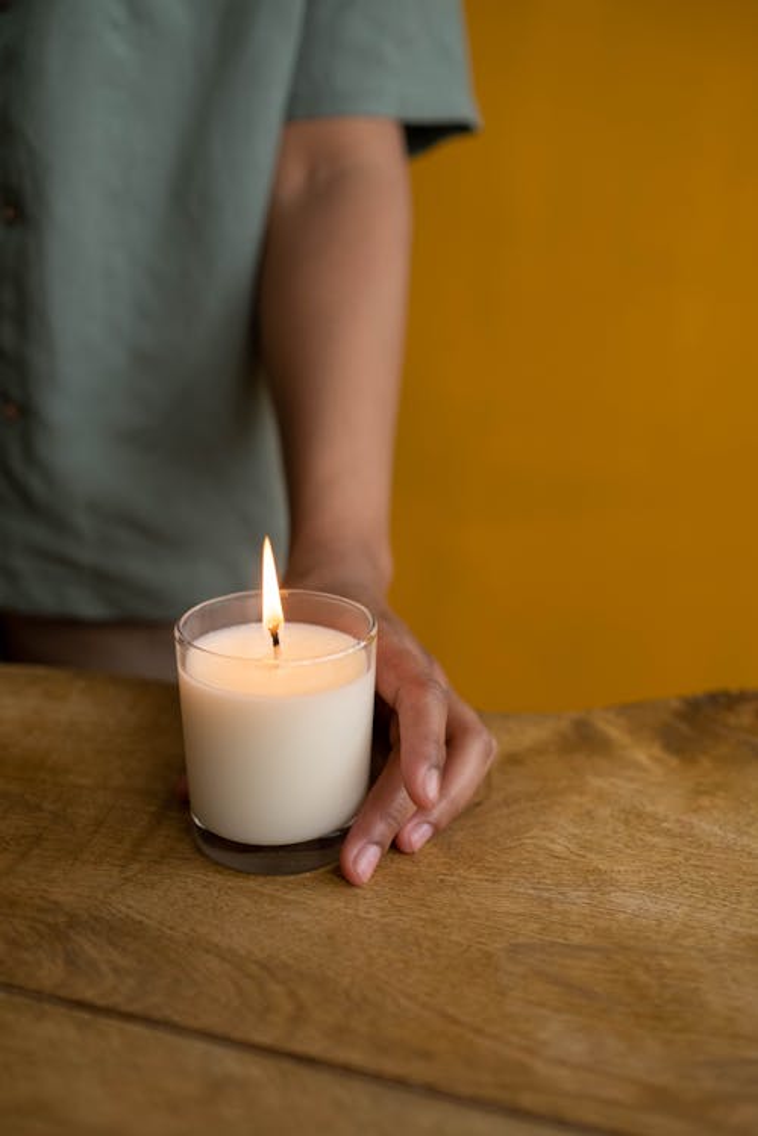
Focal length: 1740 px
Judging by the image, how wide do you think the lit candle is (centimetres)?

7.4 cm

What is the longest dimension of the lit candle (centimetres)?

12.8 cm

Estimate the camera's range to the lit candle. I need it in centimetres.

66.4 cm

